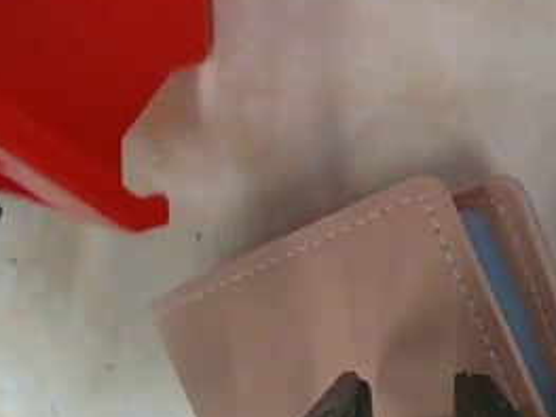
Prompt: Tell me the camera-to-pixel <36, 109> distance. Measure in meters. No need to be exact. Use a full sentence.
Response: Looking through the camera, pixel <36, 109> is about 0.15 m away.

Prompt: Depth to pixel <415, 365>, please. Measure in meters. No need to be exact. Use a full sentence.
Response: In this image, the depth of pixel <415, 365> is roughly 0.15 m.

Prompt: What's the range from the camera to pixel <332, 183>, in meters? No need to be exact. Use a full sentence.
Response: Relative to the camera, pixel <332, 183> sits at a depth of 0.17 m.

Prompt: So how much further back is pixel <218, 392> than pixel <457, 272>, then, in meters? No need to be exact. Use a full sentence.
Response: The depth of pixel <218, 392> exceeds that of pixel <457, 272> by 0.03 m.

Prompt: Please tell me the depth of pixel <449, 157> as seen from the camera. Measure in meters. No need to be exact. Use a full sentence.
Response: Pixel <449, 157> lies at roughly 0.16 m from the camera.

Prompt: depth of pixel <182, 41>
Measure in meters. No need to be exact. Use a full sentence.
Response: Pixel <182, 41> sits 0.17 m from the camera.

